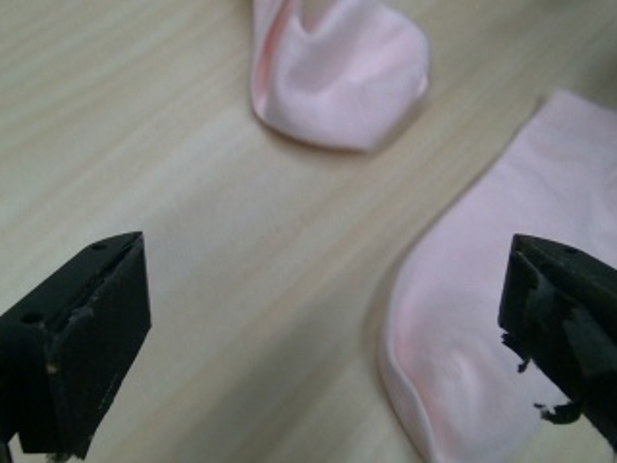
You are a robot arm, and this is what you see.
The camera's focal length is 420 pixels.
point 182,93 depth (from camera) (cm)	18
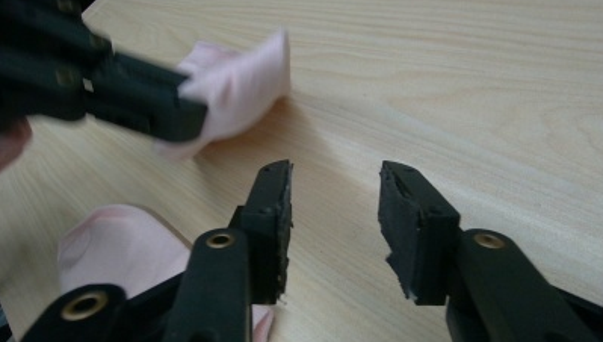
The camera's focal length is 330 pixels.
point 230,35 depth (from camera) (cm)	29
